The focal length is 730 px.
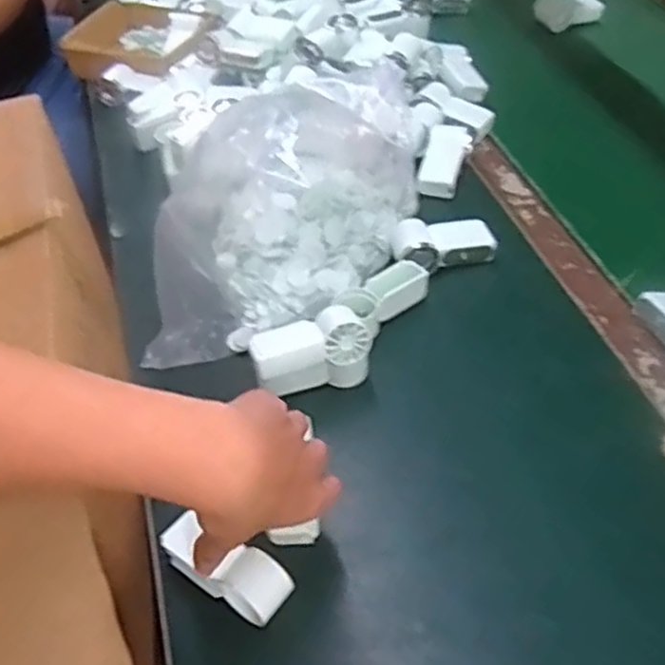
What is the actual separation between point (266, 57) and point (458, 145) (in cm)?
27.7

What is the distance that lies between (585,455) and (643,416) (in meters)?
0.05

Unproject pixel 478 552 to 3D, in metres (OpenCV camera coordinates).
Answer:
(0.103, 0.155, 0.516)

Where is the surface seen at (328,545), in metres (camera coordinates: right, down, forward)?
(-0.003, 0.150, 0.512)

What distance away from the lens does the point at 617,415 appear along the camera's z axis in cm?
57.6

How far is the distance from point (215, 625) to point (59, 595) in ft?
0.40

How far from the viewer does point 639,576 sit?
490mm

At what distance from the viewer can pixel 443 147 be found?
30.31 inches

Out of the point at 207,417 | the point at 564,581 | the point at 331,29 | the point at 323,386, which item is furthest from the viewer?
the point at 331,29

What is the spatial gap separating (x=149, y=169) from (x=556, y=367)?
1.651 ft

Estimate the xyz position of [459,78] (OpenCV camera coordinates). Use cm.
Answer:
(15.2, -30.5, 87.5)

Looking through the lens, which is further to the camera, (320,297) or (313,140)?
(313,140)

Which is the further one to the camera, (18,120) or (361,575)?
(18,120)

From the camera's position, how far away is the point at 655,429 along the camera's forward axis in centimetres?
55.9

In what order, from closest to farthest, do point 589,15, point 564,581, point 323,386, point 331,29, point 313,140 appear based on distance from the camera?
point 564,581 < point 323,386 < point 313,140 < point 331,29 < point 589,15

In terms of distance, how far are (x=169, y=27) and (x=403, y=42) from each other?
0.32 meters

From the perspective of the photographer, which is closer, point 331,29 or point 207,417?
point 207,417

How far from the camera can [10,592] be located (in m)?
0.38

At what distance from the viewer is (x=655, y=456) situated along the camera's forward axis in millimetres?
545

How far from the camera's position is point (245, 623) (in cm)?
47.6

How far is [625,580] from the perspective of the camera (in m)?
0.49

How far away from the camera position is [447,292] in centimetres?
66.8
